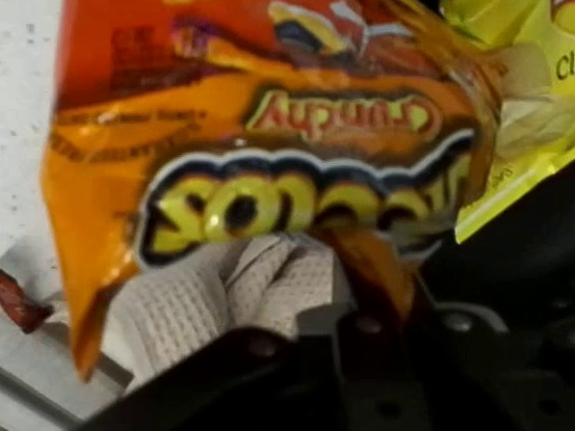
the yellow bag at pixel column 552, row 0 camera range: 28.7 centimetres
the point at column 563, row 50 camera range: 30.3 centimetres
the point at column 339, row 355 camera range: 11.7 centimetres
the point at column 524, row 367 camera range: 11.5 centimetres
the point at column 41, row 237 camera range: 28.4 centimetres
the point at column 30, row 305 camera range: 27.7 centimetres
